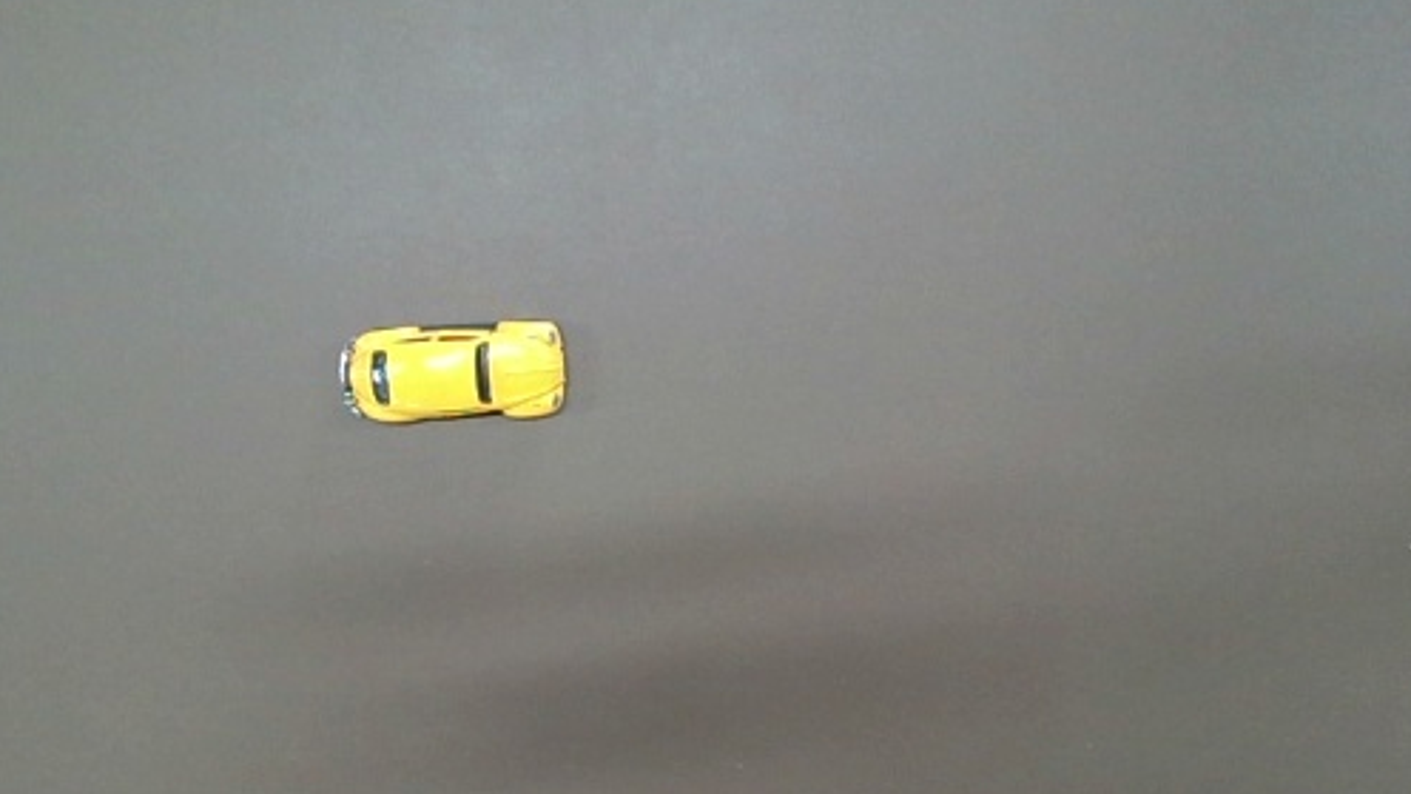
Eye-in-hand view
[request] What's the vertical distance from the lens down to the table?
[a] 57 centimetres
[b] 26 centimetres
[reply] a
